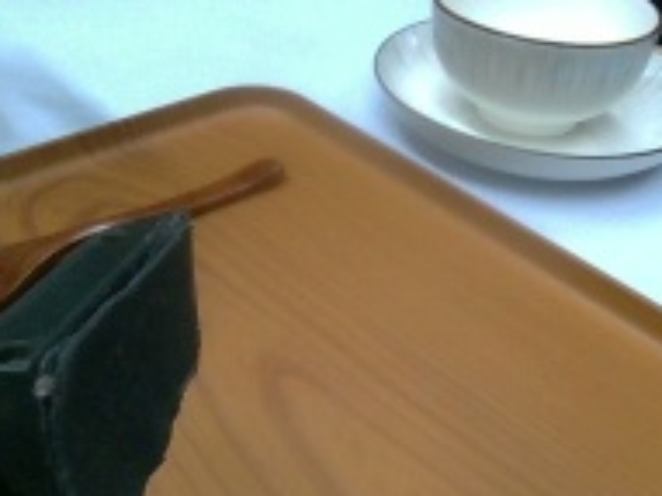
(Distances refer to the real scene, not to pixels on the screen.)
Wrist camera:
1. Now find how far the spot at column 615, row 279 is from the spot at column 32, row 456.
roughly 258 mm
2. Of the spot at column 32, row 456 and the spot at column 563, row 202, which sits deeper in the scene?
Looks like the spot at column 563, row 202.
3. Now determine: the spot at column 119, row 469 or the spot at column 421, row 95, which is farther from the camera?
The spot at column 421, row 95 is further away.
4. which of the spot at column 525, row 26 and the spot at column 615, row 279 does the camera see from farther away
The spot at column 525, row 26 is further away.
